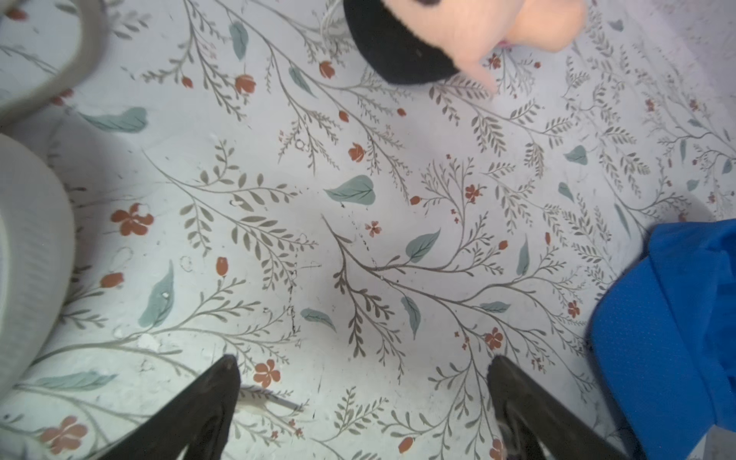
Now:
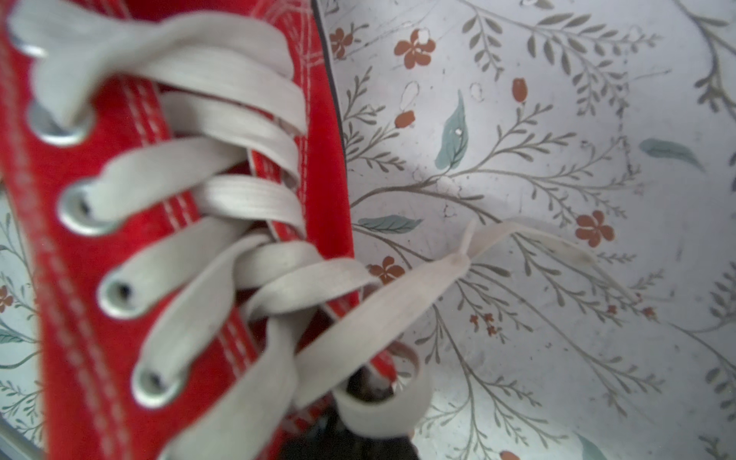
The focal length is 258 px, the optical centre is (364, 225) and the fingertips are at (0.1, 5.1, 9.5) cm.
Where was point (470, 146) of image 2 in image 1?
[175, 308]
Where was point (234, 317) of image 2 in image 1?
out of view
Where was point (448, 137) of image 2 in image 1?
[155, 299]
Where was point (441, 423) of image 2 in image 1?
out of view
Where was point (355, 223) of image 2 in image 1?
[32, 384]
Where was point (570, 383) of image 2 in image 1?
out of view
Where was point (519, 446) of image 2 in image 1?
out of view
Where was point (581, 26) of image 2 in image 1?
[270, 227]
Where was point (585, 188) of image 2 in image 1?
[263, 343]
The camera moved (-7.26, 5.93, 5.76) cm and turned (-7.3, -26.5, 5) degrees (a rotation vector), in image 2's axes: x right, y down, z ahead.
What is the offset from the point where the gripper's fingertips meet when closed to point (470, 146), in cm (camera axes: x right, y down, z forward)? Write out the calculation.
In image 1: (175, 308)
Lens distortion: small
Corrected for the turn = (175, 308) rotated by (7.3, 26.5, -5) degrees = (327, 270)
Disparity in x = 327 - 470 = -143 px
Pixels from centre = 327 - 364 = -37 px
Depth = (focal length * move right - pixels from centre * move ahead) / disparity = (258 * (-7.26) - (-37) * 5.76) / (-143) = (-1873.08 - (-213.12)) / (-143) = -1659.96 / (-143) = 11.6 cm
Right of the camera: about 4.8 cm
Down from the camera: about -3.3 cm
Offset = (right, down, depth) - fingertips = (4.8, -3.3, 11.6) - (0.1, 5.1, 9.5) = (4.7, -8.4, 2.1) cm
Would closing now pinch that exact spot? no
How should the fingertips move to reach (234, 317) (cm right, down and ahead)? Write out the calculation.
In image 1: out of view, so can't triangulate
Estimated depth: about 5.6 cm
Right of the camera = (x - centre x) * depth / focal length = (234 - 364) * 5.6 / 258 = -2.8 cm
Down from the camera = (y - centre y) * depth / focal length = (317 - 225) * 5.6 / 258 = 2.0 cm
Offset = (right, down, depth) - fingertips = (-2.8, 2.0, 5.6) - (0.1, 5.1, 9.5) = (-2.9, -3.1, -3.9) cm
Would closing now pinch that exact spot? no
